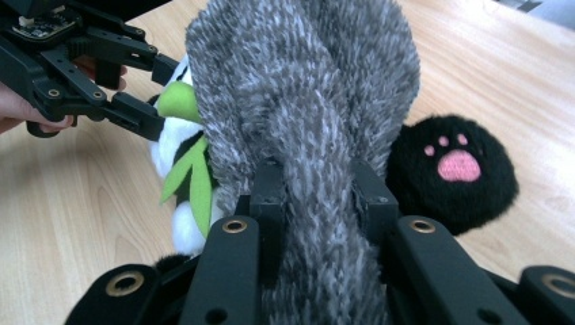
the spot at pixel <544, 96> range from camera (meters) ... 0.263
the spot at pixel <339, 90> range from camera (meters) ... 0.095
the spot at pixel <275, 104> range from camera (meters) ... 0.094
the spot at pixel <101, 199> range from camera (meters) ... 0.263
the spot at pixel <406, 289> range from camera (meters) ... 0.062
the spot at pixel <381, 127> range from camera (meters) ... 0.107
